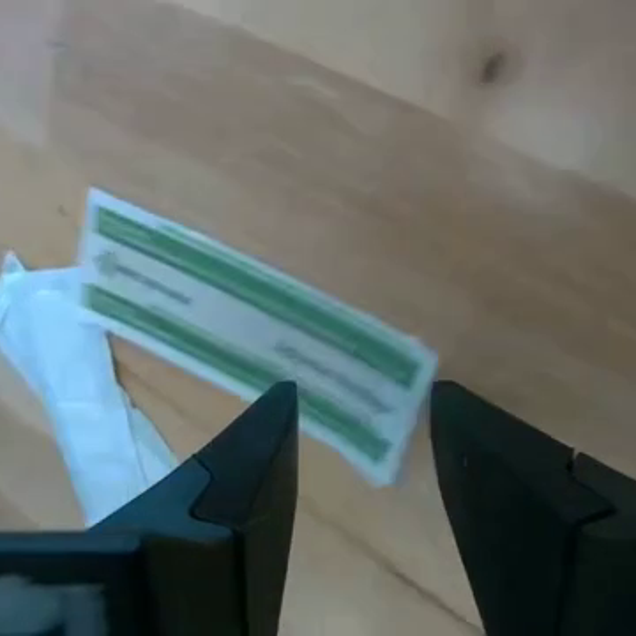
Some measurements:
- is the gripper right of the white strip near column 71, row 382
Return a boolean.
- true
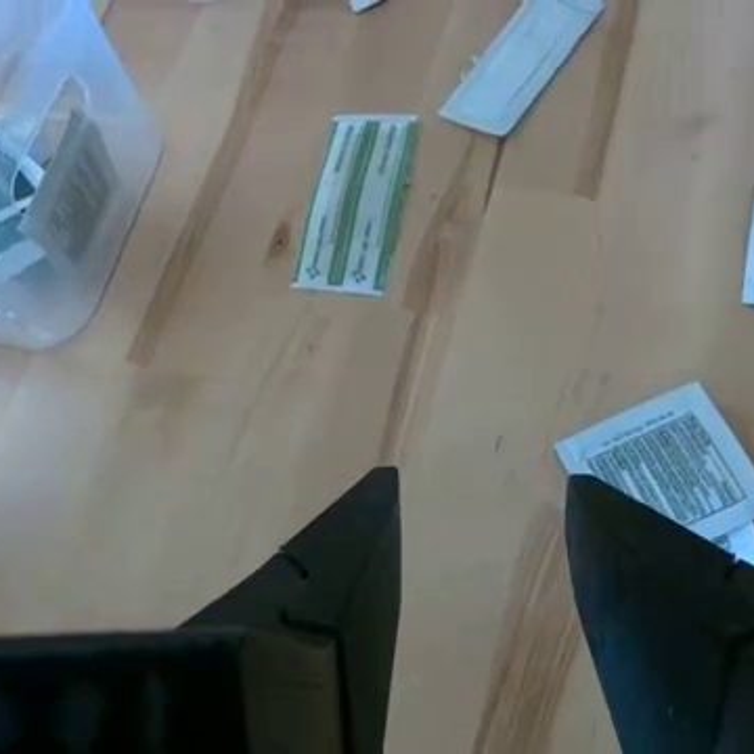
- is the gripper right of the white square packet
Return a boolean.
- false
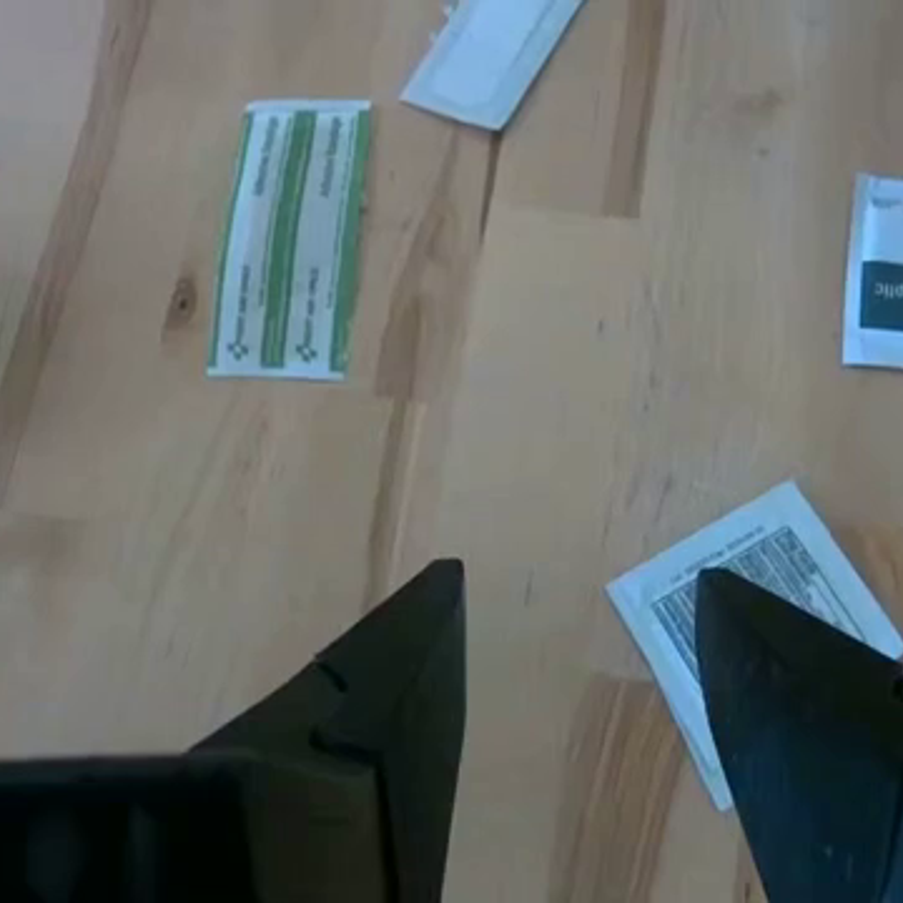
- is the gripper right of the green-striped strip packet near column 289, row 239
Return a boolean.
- true
